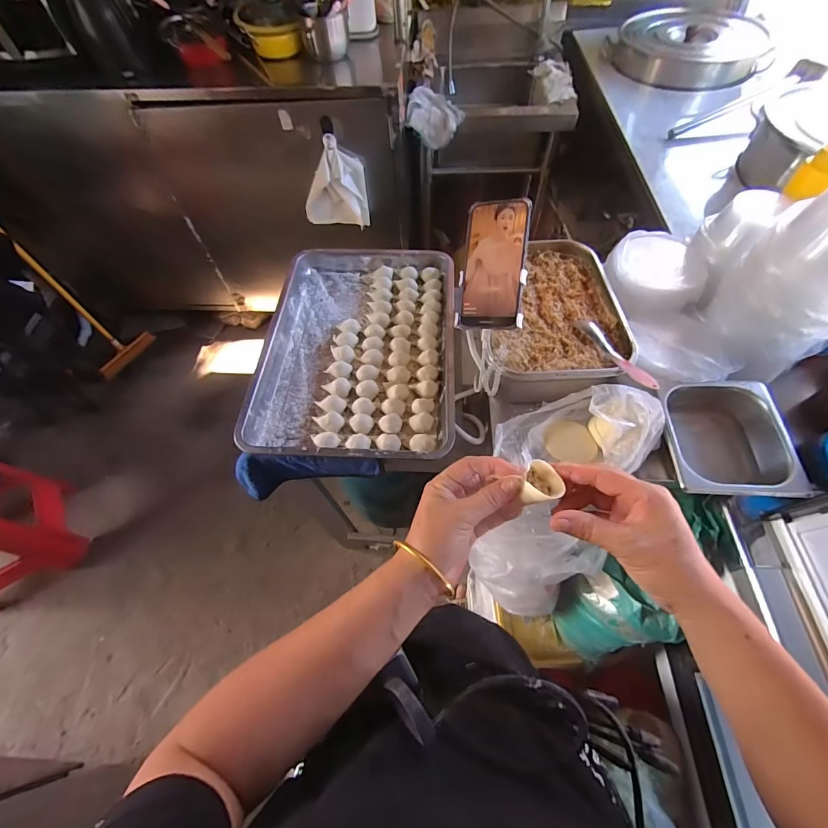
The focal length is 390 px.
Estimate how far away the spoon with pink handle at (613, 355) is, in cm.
57.0
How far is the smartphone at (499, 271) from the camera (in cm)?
49.6
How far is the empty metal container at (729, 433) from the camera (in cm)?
56.2
